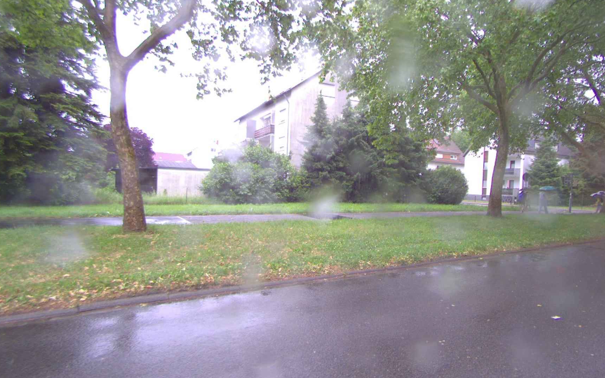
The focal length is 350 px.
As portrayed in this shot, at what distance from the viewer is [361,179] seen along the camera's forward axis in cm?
3138

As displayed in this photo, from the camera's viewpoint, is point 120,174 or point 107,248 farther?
point 120,174

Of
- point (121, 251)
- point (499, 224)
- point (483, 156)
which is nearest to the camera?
point (121, 251)

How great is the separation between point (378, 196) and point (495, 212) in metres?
15.9

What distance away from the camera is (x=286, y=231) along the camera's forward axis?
9.21 m

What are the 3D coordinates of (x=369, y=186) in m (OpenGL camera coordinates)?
(6.35, 0.26, -32.40)

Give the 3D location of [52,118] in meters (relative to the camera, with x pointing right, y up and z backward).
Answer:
(-12.67, 3.45, -17.71)

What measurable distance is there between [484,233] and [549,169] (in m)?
43.6

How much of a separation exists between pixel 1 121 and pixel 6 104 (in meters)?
0.81

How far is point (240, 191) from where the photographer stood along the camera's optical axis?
24.2 m

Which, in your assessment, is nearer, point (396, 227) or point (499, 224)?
point (396, 227)

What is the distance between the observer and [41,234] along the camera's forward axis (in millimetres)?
7131

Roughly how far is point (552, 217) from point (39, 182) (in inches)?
1052

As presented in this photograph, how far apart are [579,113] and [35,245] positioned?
1270 inches

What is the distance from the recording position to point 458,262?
328 inches

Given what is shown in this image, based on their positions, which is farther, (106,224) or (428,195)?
(428,195)

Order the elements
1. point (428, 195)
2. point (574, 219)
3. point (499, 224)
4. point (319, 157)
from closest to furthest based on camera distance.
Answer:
point (499, 224), point (574, 219), point (319, 157), point (428, 195)

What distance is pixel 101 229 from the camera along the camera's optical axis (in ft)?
25.6

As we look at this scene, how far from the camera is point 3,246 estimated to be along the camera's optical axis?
19.8 ft

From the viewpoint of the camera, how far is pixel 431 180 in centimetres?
3520

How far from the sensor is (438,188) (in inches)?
1369

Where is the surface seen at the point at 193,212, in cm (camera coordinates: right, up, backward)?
(-419, -86, -1330)

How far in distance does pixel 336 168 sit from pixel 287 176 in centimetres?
445
